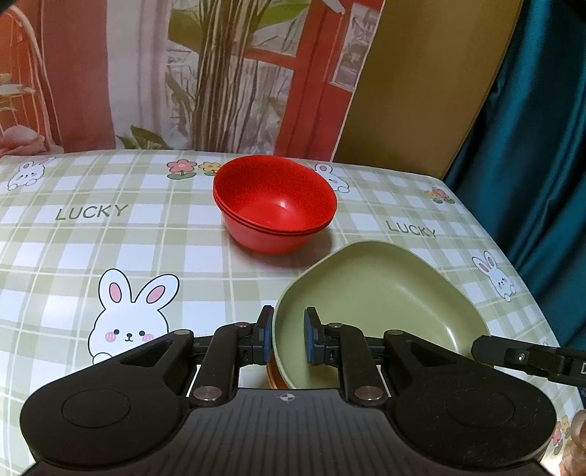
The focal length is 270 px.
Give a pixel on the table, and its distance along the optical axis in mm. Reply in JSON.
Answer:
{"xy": [110, 238], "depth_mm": 227}

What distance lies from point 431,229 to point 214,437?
0.406 metres

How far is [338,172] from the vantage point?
423 mm

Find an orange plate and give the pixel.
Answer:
(274, 379)

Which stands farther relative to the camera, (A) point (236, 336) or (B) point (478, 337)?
(B) point (478, 337)

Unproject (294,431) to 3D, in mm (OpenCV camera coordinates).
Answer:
(1, 39, 47)

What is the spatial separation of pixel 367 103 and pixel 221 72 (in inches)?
10.81

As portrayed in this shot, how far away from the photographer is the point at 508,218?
0.446m

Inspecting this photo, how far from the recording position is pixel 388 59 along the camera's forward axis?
38.3 cm

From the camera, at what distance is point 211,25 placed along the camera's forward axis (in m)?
0.266

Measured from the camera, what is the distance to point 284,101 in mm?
382

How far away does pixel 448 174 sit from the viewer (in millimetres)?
558

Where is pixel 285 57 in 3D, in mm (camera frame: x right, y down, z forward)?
(-3, -271, 327)

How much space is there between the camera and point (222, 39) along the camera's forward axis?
287 millimetres

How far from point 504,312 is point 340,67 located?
433mm

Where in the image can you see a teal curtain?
(542,147)

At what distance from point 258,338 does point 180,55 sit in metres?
0.382

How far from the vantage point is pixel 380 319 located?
0.587 feet

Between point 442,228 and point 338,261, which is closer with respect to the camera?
point 338,261

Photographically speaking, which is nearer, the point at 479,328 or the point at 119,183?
the point at 479,328

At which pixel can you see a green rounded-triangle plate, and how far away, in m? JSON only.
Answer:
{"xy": [381, 297], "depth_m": 0.190}
